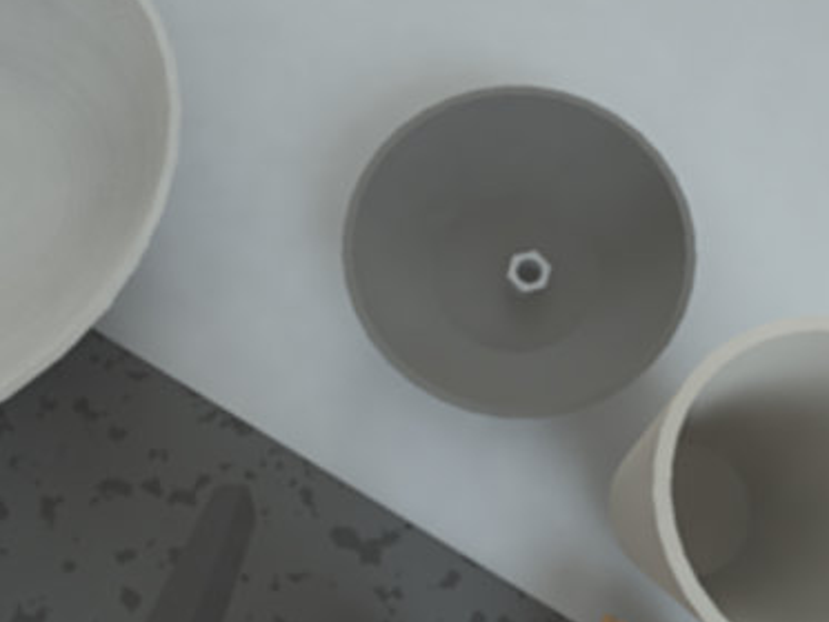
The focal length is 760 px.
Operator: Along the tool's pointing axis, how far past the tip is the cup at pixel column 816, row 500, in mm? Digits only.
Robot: 62
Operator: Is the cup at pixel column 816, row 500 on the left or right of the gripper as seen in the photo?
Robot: right
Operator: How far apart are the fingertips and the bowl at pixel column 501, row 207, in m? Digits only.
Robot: 0.169
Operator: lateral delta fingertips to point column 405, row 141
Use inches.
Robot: left by 1.7
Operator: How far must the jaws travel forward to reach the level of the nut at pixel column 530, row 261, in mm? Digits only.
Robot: 145
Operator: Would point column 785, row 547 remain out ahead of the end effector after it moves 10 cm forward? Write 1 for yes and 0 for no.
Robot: 0
